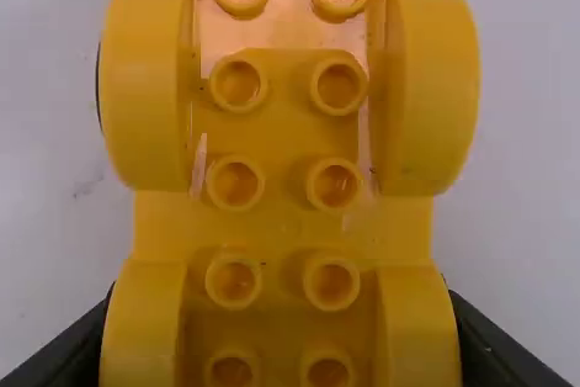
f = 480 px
The TCP, moving up or down in the tool frame to center on the yellow car chassis near (285, 239), needs to go 0.9 in up.
